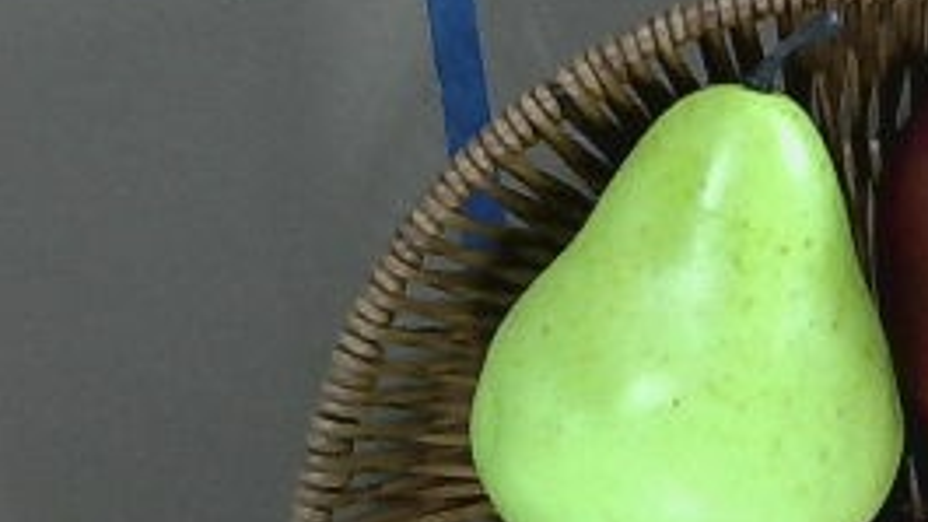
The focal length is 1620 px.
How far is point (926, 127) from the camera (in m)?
0.293
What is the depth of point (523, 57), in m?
0.339
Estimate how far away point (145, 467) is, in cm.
34.3
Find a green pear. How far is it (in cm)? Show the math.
Location: (688, 401)
Edge pixels: (476, 414), (871, 294)
Apparent size = √((871 - 476)² + (414 - 294)²) = 413 px
Real size ≈ 7.3 cm
Depth = focal length · real size / apparent size = 1620 · 7.3 / 413 = 28.6 cm
